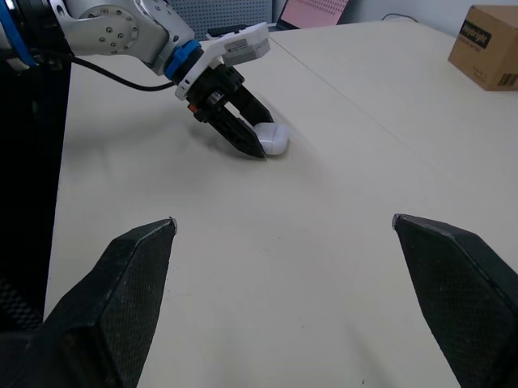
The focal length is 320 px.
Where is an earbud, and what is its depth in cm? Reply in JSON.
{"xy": [272, 133], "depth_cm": 35.3}
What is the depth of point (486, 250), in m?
0.070
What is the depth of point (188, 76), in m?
0.307
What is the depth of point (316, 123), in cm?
41.8
